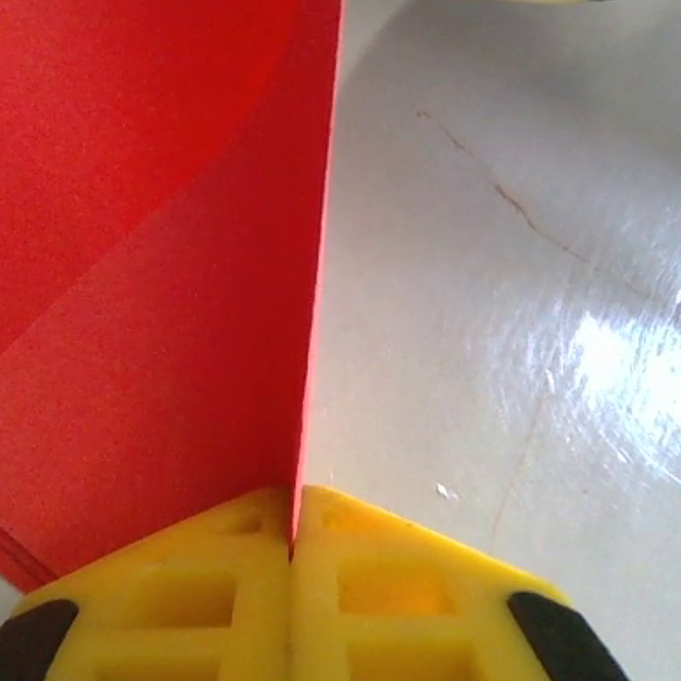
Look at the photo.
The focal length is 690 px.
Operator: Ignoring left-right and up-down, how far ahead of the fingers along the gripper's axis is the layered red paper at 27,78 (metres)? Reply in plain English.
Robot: The gripper's remaining advance to be level with the layered red paper at 27,78 is 0.020 m.
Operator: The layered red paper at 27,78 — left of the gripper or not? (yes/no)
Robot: yes
